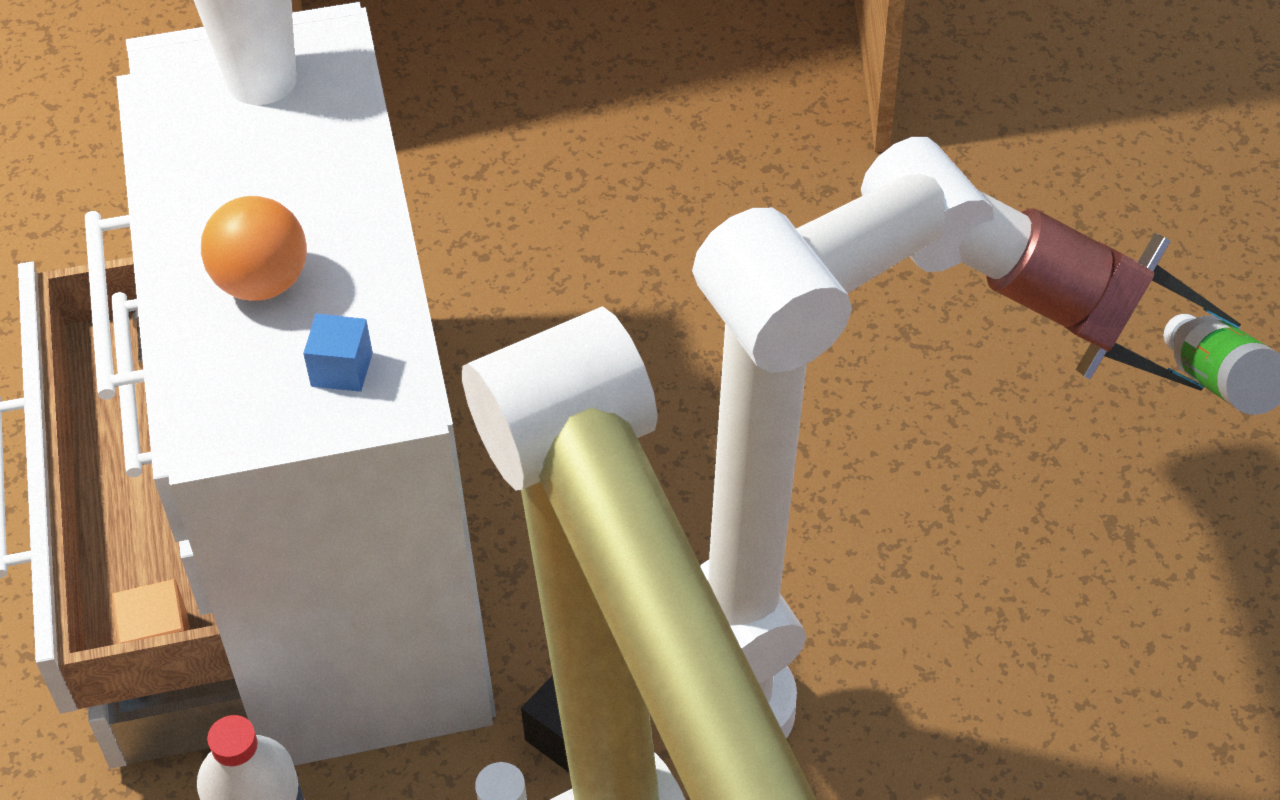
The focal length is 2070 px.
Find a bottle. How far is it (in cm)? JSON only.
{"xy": [1226, 361], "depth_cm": 144.8}
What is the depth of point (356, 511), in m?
1.303
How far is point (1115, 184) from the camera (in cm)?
187.4
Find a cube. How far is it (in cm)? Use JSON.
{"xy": [338, 352], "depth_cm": 126.3}
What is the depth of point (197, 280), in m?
1.347
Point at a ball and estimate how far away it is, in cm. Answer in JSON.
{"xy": [253, 248], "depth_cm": 128.5}
